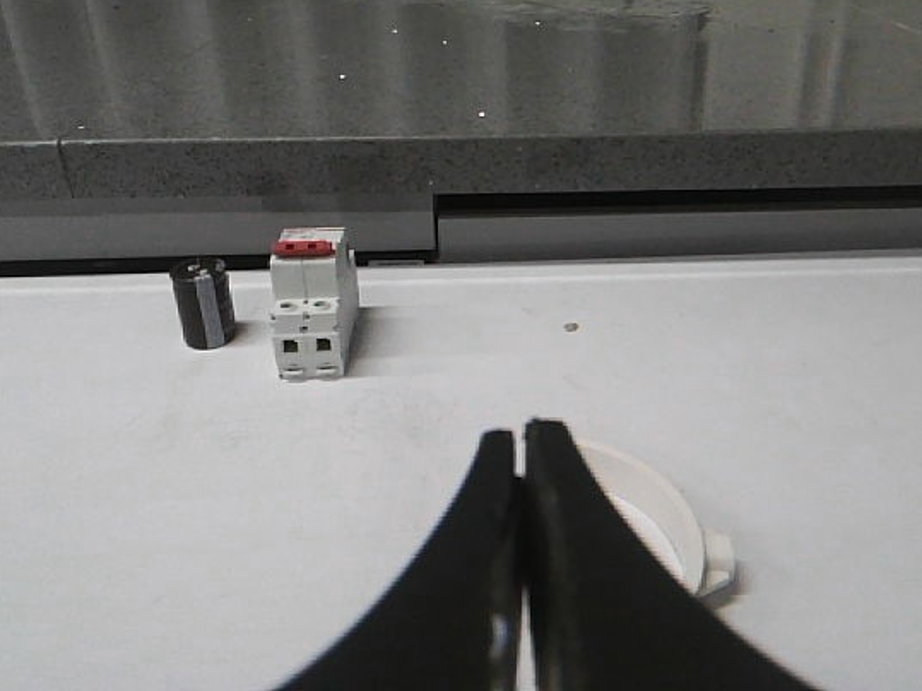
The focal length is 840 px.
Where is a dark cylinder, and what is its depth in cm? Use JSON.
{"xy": [200, 281], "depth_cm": 47.5}
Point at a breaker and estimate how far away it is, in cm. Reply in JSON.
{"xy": [313, 281], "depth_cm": 45.3}
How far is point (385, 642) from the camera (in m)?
0.067
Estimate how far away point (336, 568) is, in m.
0.344
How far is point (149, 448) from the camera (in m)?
0.413
